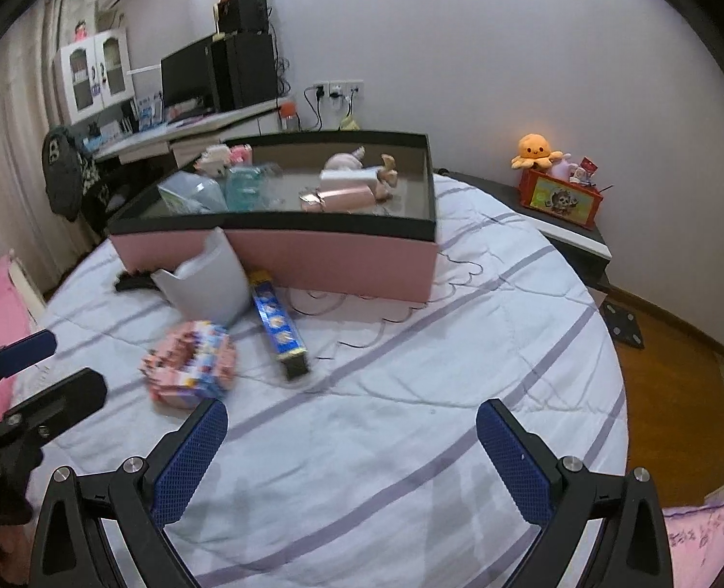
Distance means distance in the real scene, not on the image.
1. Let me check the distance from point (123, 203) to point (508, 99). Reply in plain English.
The segment joining point (123, 203) and point (508, 99) has a length of 204.4 cm.
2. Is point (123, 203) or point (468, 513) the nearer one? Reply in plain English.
From the camera's viewpoint, the closer of point (123, 203) and point (468, 513) is point (468, 513).
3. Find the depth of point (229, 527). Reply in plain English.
The depth of point (229, 527) is 9.2 cm.
